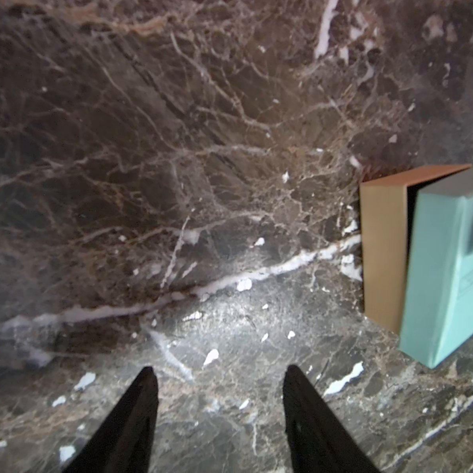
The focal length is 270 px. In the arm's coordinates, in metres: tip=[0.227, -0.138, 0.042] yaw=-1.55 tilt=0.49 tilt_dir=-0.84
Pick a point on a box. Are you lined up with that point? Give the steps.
Box: at (386, 194)
Going straight down, the gripper lands at: (193, 336)
Gap right in the image ~ 0.092 m
Gap up in the image ~ 0.060 m
Image right, in the arm's axes = (cos(yaw), sin(yaw)) = (cos(-1.55), sin(-1.55)) = (0.021, -1.000)
Image up, in the arm's axes = (-sin(yaw), cos(yaw)) = (1.000, 0.021)
Move = gap right * image right + gap up * image up = 0.092 * (0.021, -1.000) + 0.060 * (1.000, 0.021) = (0.062, -0.091) m
Target = tip + move = (0.227, -0.138) + (0.062, -0.091) = (0.289, -0.229) m
Distance to move = sqrt(0.062**2 + (-0.091)**2) = 0.110 m
Lined up (within 0.02 m)? 0.110 >= 0.02, so no
